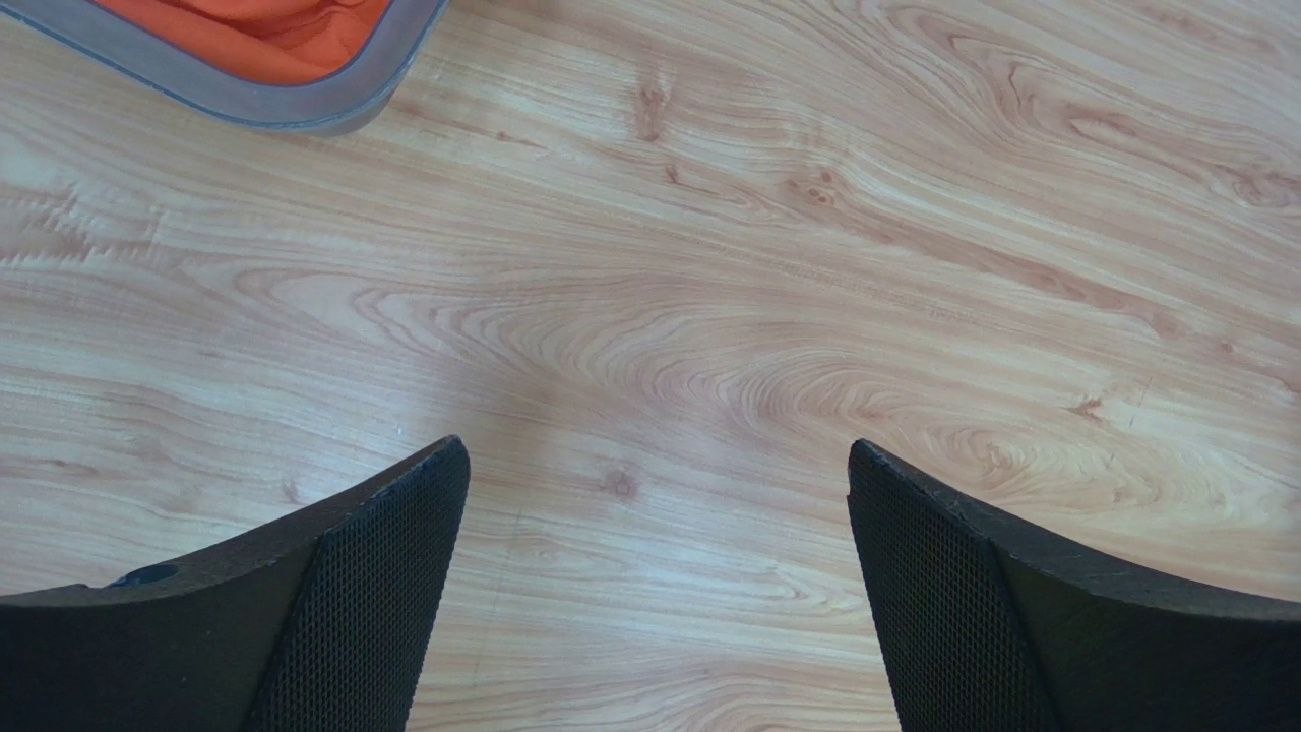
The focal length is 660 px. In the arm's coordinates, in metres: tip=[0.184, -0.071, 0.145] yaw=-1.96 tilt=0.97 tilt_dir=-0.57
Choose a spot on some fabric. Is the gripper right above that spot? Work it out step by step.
Fabric: at (277, 42)
Going straight down, the gripper lands at: (574, 437)
Offset right in the picture ≈ -0.114 m
Offset up in the picture ≈ 0.141 m
Picture right, in the arm's axes = (cos(yaw), sin(yaw)) = (cos(-1.96), sin(-1.96)) = (-0.379, -0.925)
Picture up, in the arm's axes = (-sin(yaw), cos(yaw)) = (0.925, -0.379)
Move = offset right * picture right + offset up * picture up = -0.114 * (-0.379, -0.925) + 0.141 * (0.925, -0.379) = (0.174, 0.052) m
New position = tip + move = (0.184, -0.071) + (0.174, 0.052) = (0.358, -0.019) m
Distance to move = sqrt(0.174^2 + 0.052^2) = 0.182 m
Lined up (within 0.02 m)? 0.182 >= 0.02, so no
